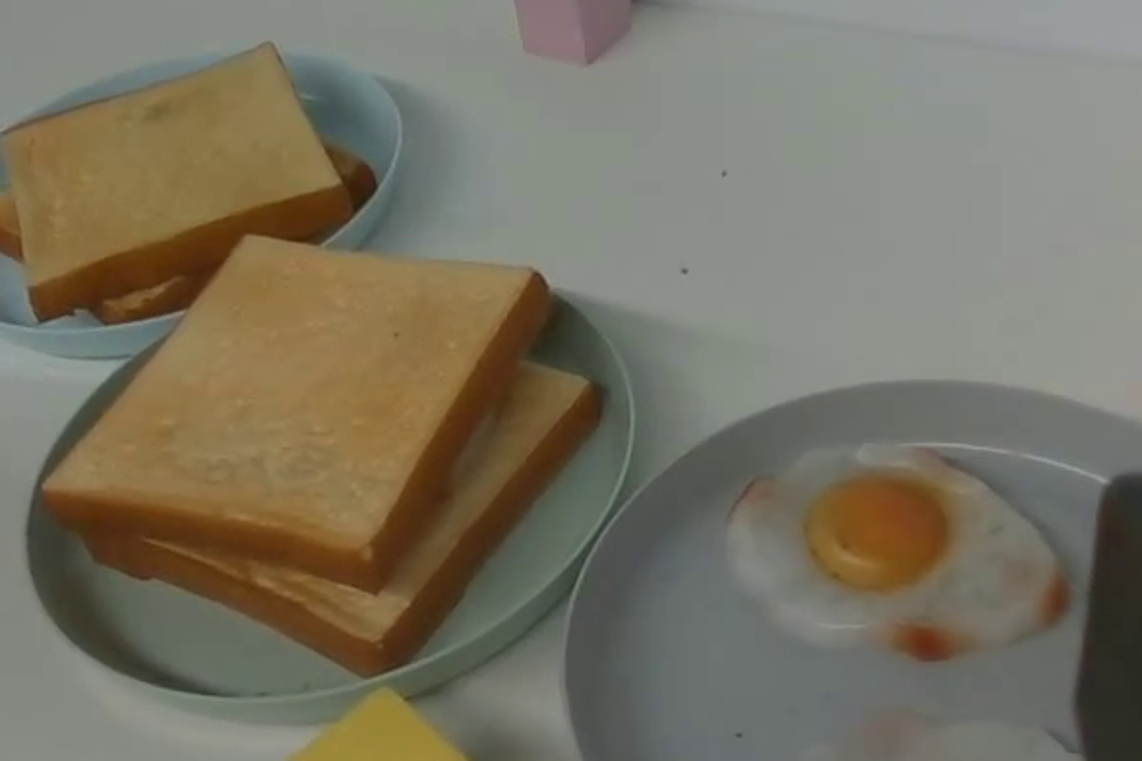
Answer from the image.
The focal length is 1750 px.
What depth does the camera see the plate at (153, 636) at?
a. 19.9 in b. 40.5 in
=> a. 19.9 in
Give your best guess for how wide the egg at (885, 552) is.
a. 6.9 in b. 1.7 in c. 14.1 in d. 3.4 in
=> d. 3.4 in
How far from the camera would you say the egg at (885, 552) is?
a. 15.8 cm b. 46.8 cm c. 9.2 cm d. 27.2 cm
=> b. 46.8 cm
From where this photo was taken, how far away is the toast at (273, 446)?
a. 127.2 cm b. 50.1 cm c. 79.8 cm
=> b. 50.1 cm
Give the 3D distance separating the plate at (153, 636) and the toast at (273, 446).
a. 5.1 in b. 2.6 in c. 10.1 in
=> b. 2.6 in
